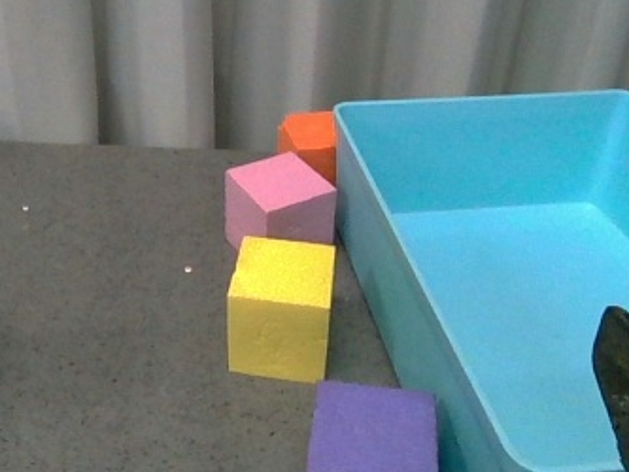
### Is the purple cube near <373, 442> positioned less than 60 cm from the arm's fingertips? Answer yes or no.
Yes

